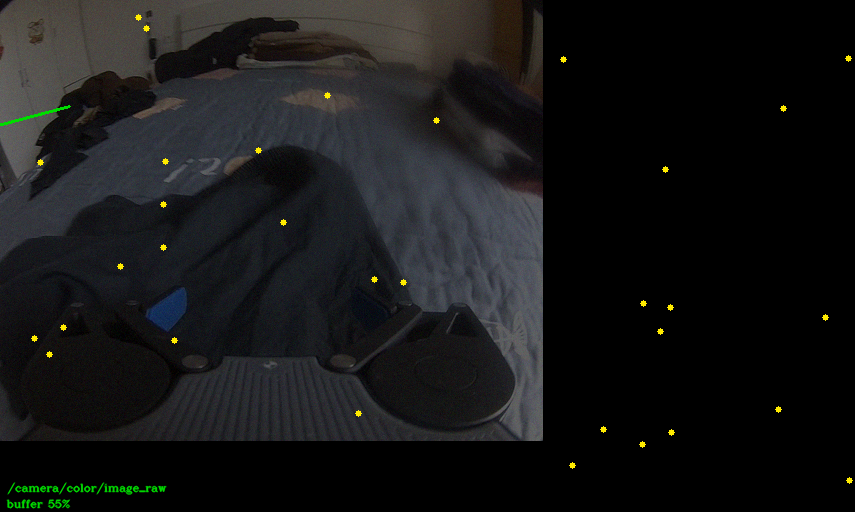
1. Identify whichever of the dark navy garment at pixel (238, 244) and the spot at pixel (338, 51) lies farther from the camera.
Of the two, the dark navy garment at pixel (238, 244) and the spot at pixel (338, 51), the farther is the spot at pixel (338, 51).
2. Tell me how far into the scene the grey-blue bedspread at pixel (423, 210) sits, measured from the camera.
Judging by eye, the grey-blue bedspread at pixel (423, 210) is 271mm from the camera.
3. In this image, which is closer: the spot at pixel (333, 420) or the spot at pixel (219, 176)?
Between the spot at pixel (219, 176) and the spot at pixel (333, 420), the nearer to the camera turns out to be the spot at pixel (333, 420).
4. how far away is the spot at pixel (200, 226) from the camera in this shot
The depth at the spot at pixel (200, 226) is 214mm.
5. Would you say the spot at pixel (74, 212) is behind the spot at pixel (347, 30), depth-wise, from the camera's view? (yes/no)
No
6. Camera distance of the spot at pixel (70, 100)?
The spot at pixel (70, 100) has a depth from the camera of 897mm.
